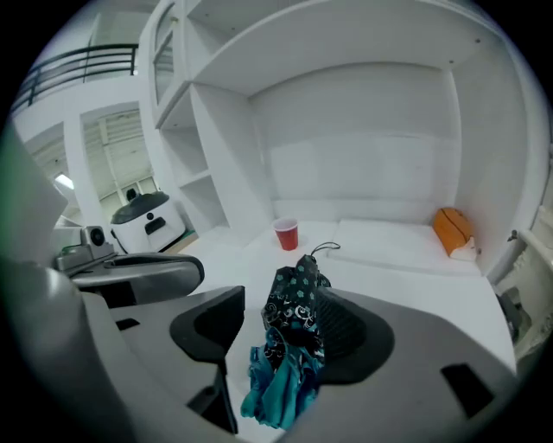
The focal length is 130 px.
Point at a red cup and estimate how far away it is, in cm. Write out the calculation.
Pixel: (287, 242)
Opposite edges: (285, 218), (285, 249)
Size in pixels = 249 − 218 = 31 px
Actual size ≈ 9.3 cm
Depth = focal length × actual size / size in pixels = 130 × 9.3 / 31 = 39.0 cm
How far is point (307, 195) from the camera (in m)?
0.51
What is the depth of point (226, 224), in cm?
63.9
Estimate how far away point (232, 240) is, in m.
0.50
